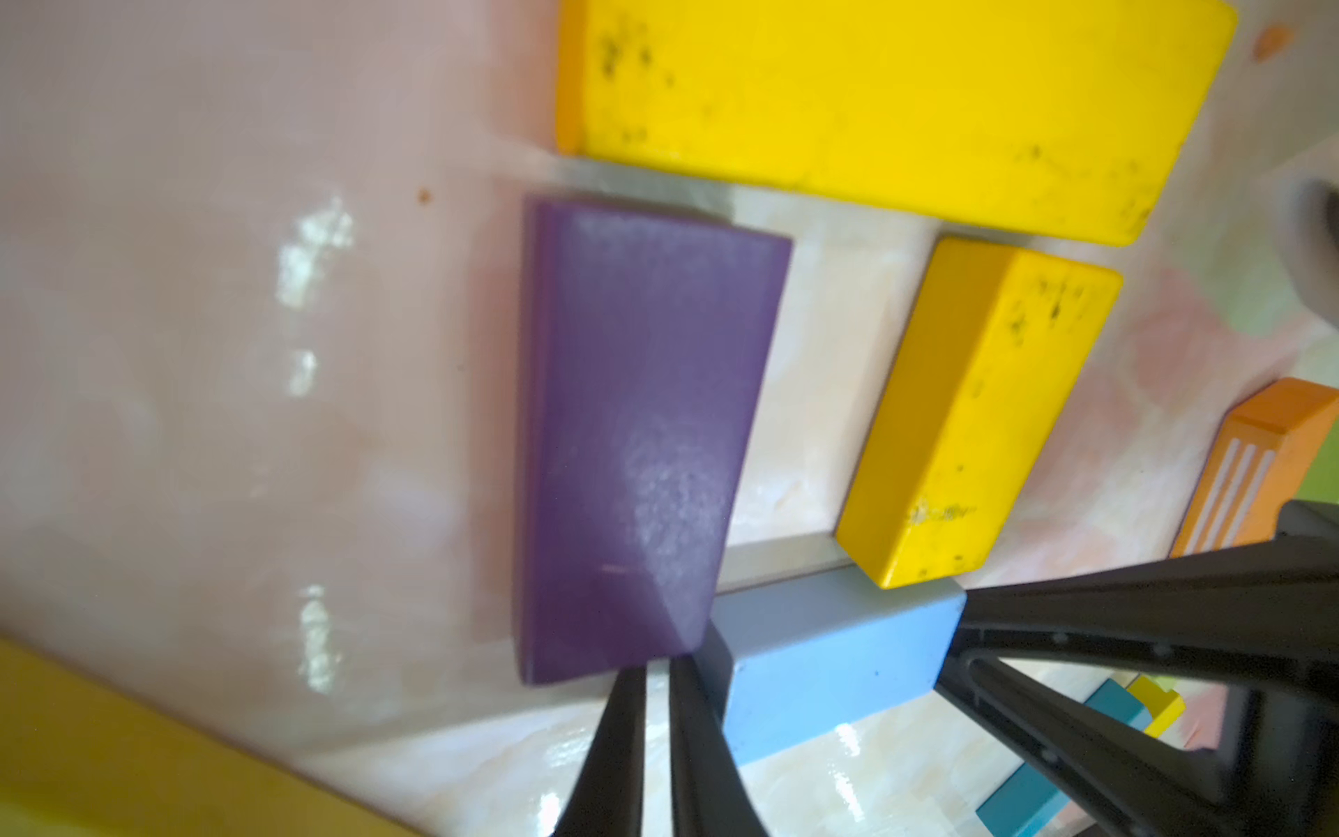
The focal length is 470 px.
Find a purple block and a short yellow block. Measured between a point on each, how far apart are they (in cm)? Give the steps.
Purple block: pixel (630, 436), depth ≈ 5.5 cm
Short yellow block: pixel (978, 406), depth ≈ 7.7 cm
Gap in the image plane ≈ 5.6 cm
Depth gap = 7.7 − 5.5 = 2.2 cm
Straight-line distance = √(gap in the image plane² + depth gap²) = √(5.6² + 2.2²) = 6.0 cm
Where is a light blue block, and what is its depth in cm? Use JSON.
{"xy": [832, 653], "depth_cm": 8.7}
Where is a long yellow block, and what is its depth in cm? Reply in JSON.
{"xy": [890, 108], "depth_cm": 5.0}
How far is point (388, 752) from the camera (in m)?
0.08
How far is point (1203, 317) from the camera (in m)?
0.12
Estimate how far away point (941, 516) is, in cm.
8.6
